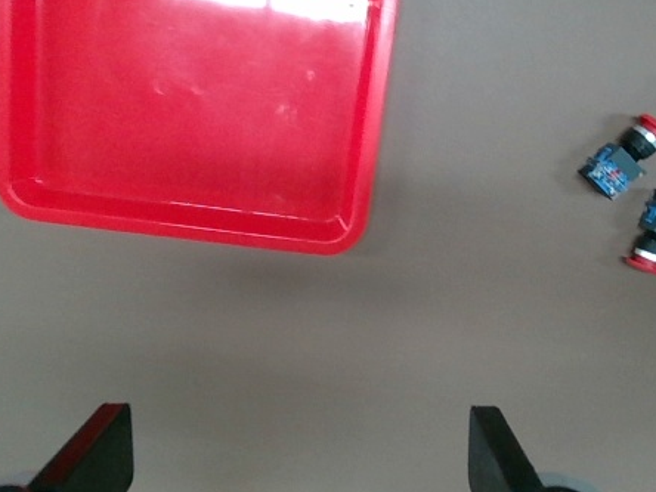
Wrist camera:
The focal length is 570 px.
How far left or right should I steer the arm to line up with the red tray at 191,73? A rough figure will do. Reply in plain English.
Relative to the jaws, the side-to-side position of the red tray at 191,73 is 12 cm to the left.
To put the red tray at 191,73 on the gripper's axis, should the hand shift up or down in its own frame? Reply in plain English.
For pointing at the red tray at 191,73, the required vertical shift in the tool frame is up.
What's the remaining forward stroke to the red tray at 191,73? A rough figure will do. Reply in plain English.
The fingertips would come level with the red tray at 191,73 after a forward move of 36 cm.
